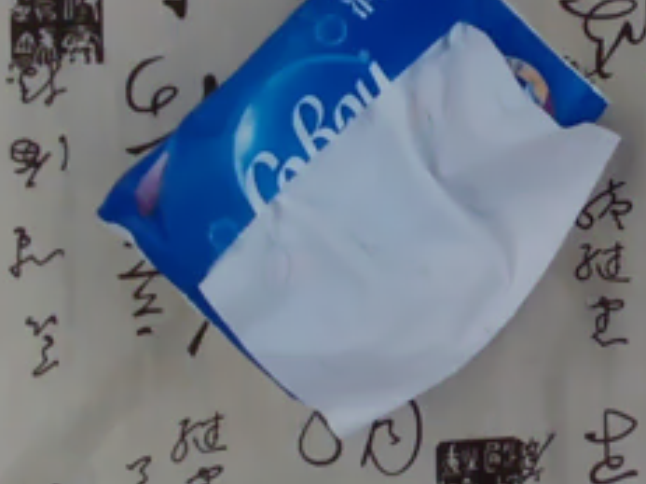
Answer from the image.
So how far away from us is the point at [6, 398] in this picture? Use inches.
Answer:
I'd say 18.5 inches.
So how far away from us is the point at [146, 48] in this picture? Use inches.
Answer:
I'd say 18.1 inches.
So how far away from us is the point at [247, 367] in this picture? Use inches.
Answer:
I'd say 17.9 inches.
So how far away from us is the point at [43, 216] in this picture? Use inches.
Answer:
I'd say 18.4 inches.
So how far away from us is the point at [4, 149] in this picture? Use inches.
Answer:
I'd say 18.5 inches.
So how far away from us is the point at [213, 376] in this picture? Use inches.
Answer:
I'd say 18.0 inches.
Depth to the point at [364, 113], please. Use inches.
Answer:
About 15.5 inches.
